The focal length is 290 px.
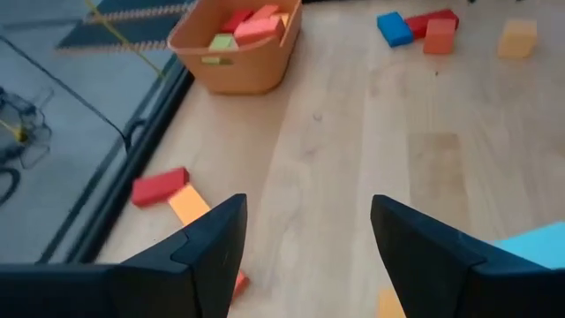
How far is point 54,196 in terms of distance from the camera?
1.510 metres

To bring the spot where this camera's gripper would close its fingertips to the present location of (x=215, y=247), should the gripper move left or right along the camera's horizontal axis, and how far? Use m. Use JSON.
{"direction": "left", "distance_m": 0.027}

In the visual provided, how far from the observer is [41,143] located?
1.804 metres

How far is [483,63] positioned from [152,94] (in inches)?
75.23

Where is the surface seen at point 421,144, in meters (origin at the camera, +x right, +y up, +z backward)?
(0.138, 0.017, -0.288)

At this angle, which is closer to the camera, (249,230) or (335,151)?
(249,230)

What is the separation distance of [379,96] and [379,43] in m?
0.103

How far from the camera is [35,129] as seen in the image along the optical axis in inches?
75.19

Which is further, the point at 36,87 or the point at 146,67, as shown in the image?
the point at 36,87

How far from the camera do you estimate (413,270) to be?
0.260 feet

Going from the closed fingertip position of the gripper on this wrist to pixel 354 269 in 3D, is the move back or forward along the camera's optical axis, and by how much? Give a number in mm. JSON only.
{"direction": "forward", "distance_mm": 125}

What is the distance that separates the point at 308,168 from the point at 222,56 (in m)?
0.162

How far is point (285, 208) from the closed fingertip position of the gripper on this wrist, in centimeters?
17.2

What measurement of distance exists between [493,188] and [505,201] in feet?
0.046

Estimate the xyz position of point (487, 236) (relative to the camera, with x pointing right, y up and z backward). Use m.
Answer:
(0.163, -0.060, -0.228)

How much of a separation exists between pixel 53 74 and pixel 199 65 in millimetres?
2706

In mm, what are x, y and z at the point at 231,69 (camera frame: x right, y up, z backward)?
(-64, 111, -343)

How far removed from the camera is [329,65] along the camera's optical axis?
0.386 m

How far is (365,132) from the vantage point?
0.311 metres

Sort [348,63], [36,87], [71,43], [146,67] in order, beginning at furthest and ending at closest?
[71,43] > [36,87] > [146,67] > [348,63]

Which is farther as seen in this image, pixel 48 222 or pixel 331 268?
pixel 48 222

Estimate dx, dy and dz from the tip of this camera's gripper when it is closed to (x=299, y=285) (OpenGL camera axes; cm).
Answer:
(0.2, -8.4, -12.7)

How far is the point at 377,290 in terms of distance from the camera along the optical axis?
223 millimetres

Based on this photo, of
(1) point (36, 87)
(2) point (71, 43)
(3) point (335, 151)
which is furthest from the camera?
(2) point (71, 43)

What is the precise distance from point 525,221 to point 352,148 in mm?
156

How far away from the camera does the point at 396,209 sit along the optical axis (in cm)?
9.0

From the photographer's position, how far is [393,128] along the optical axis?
1.006 ft
